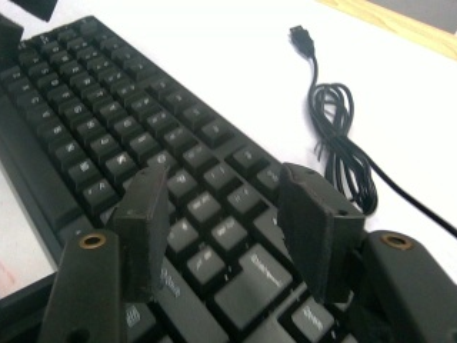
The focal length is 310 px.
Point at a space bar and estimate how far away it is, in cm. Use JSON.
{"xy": [53, 196], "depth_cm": 16.7}
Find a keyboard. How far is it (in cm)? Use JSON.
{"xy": [89, 117], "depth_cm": 20.2}
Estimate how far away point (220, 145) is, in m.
0.189
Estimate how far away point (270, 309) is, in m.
0.131
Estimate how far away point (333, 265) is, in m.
0.075
